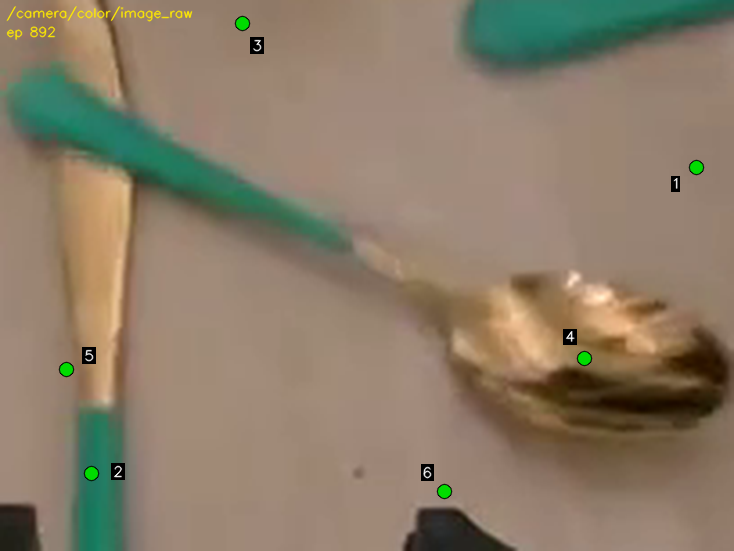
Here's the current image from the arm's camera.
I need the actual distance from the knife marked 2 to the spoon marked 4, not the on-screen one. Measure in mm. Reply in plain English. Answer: The Euclidean distance from the knife marked 2 to the spoon marked 4 measures 93 millimetres.
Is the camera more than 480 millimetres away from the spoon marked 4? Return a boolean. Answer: false
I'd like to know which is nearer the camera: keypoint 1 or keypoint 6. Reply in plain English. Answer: Comparing keypoint 1 with keypoint 6, the nearer to the camera is keypoint 6.
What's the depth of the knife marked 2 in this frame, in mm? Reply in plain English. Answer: The depth of the knife marked 2 is 219 millimetres.
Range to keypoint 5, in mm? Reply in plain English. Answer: In camera coordinates, keypoint 5 has a depth of 234 millimetres.
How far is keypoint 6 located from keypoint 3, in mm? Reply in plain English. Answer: Keypoint 3 lies at a distance from keypoint 6 of about 124 millimetres.
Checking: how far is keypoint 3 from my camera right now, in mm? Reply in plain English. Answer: Seen from the camera, keypoint 3 lies at a depth of 279 millimetres.
